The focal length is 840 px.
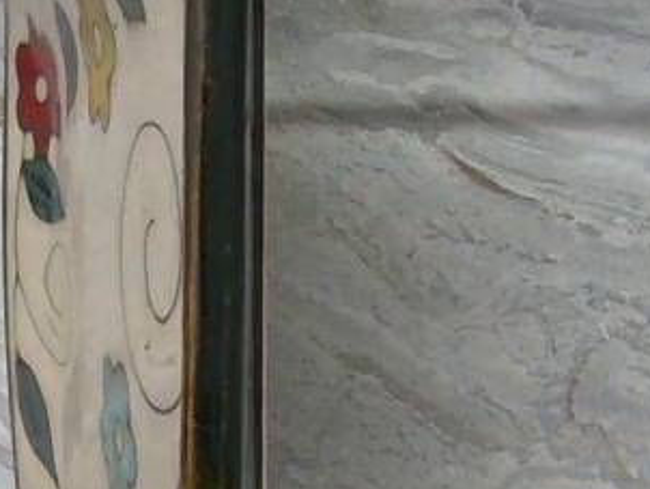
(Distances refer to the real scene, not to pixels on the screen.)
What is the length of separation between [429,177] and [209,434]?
0.471 feet

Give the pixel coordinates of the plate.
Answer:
[93, 186]

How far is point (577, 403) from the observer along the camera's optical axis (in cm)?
20.1

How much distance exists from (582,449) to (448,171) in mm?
72

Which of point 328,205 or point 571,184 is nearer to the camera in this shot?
point 571,184

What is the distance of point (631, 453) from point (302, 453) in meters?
0.082

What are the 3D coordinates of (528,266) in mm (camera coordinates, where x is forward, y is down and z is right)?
(205, 5, 46)

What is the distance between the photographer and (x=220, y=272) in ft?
0.260

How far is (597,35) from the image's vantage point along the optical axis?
197 mm

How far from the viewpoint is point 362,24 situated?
0.720 ft

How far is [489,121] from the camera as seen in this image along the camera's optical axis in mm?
207

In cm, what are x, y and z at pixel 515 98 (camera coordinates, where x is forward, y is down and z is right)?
(20.5, -3.4, 4.3)

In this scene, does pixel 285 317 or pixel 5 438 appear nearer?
pixel 285 317

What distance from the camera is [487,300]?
0.209 m

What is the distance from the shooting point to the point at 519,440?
0.207m

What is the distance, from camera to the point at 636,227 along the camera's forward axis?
195 millimetres

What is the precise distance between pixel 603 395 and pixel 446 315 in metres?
0.039
